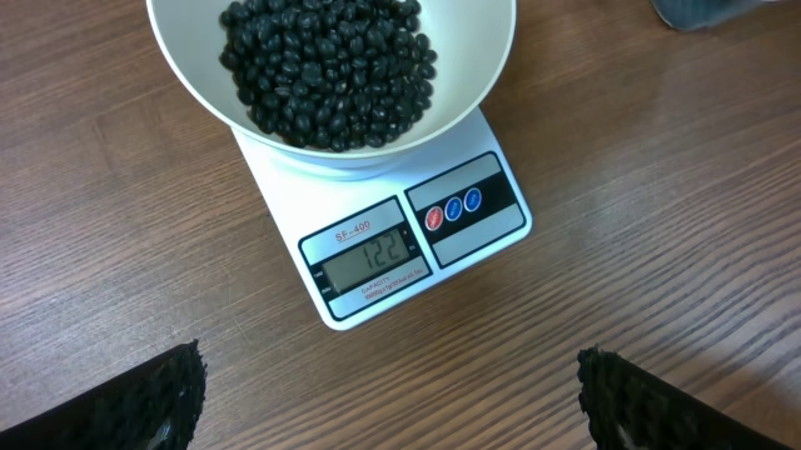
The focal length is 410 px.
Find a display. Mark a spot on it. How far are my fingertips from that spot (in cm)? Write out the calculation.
Where the fingertips would meet: at (397, 369), depth ≈ 9.5 cm
Display: at (382, 251), depth ≈ 25.6 cm
Ahead = object depth - fingertip depth = 25.6 - 9.5 = 16.1 cm
Right of the fingertips ≈ -1.1 cm
Down from the fingertips ≈ -1.7 cm
Total distance = √(ahead² + right² + down²) = √(16.1² + (-1.1)² + (-1.7)²) = 16.2 cm
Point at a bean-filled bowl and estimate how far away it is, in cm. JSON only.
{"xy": [341, 79], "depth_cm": 23.7}
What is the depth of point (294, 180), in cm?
25.0
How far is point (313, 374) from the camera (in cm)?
25.8
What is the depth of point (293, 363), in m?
0.257
